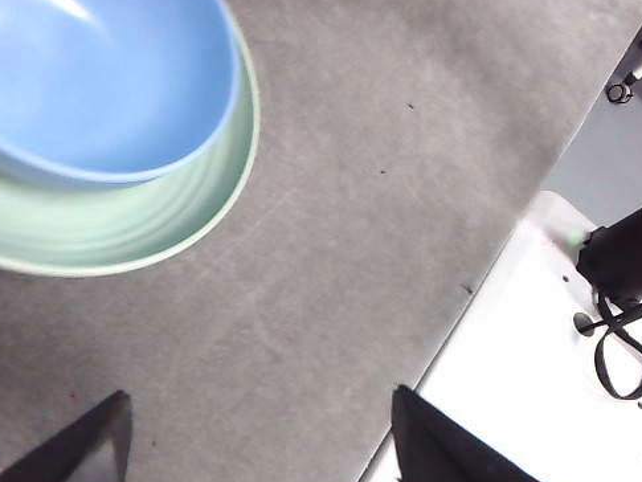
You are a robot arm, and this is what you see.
- Which way should the camera turn, left or right, for the bowl seen at (57,54) to leave the frame before whatever is at the centre of the current view does? Return JSON.
- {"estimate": "right"}
- If the plate seen at (70,227) were pushed to the right in the image, would it end up nearer the photo's centre? Return JSON.
- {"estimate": "yes"}
